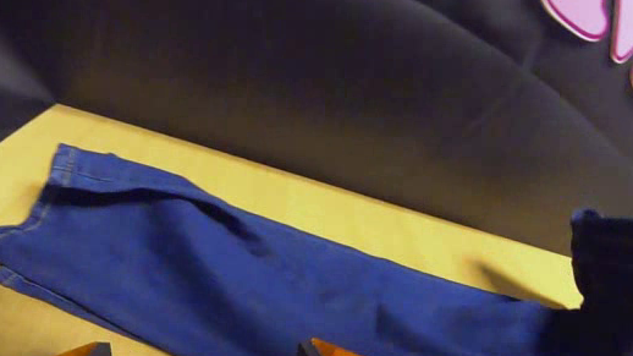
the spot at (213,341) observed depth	24.3 centimeters
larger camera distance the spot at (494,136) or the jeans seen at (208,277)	the spot at (494,136)
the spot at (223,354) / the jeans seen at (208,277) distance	6.4 centimeters
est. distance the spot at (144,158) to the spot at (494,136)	39.2 centimeters
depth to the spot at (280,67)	35.9 centimeters
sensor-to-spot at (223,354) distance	23.9 centimeters
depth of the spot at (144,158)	38.7 centimeters
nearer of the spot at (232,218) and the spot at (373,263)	the spot at (232,218)
